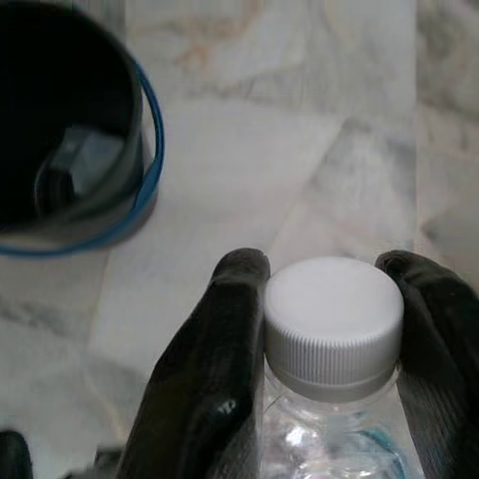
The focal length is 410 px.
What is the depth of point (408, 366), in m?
0.077
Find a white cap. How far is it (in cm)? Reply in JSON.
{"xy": [333, 308], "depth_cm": 7.8}
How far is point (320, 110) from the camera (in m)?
0.798
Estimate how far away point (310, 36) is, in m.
0.828
